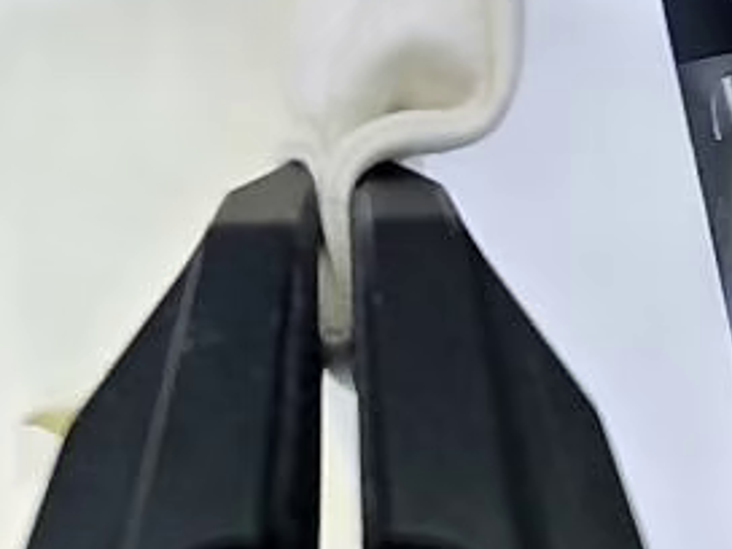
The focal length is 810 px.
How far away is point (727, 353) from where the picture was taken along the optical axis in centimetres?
23.6

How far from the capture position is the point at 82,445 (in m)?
0.07

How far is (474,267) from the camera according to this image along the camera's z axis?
2.73 inches

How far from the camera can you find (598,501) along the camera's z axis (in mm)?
60
